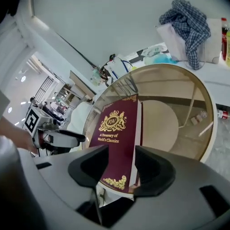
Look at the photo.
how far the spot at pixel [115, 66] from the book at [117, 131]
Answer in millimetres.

about 638 millimetres

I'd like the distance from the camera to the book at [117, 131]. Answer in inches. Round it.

about 6 inches

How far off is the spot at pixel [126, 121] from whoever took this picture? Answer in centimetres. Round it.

about 15 centimetres

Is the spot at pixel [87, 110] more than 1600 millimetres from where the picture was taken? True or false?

false

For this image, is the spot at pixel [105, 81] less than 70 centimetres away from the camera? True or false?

false

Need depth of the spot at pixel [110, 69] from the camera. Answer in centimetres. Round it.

about 62 centimetres

